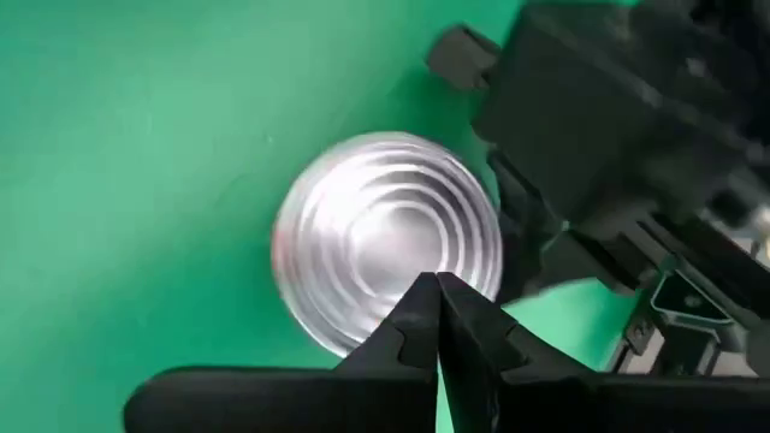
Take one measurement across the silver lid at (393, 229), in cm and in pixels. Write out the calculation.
Physical size ≈ 9.2 cm
Opposite edges: (274, 275), (483, 195)
Size in pixels = √((483 − 274)² + (275 − 195)²) = 224 px
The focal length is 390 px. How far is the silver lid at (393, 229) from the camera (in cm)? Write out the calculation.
Distance = focal length × physical size / size in pixels = 390 × 9.2 / 224 = 16.0 cm
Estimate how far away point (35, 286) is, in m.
0.119
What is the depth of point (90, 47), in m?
0.128
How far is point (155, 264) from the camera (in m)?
0.134
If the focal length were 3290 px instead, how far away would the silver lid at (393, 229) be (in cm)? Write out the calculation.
Distance = focal length × physical size / size in pixels = 3290 × 9.2 / 224 = 135.1 cm
